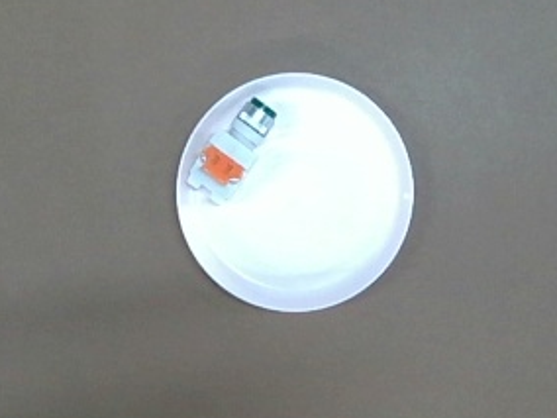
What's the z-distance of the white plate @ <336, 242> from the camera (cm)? ~60.7 cm
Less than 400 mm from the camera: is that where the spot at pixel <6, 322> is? no
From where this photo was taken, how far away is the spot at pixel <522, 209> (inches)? ~23.9 in
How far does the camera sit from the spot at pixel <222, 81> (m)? ~0.610 m
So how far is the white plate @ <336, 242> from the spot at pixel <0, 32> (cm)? ~31.1 cm
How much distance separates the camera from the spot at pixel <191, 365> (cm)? ~61.7 cm
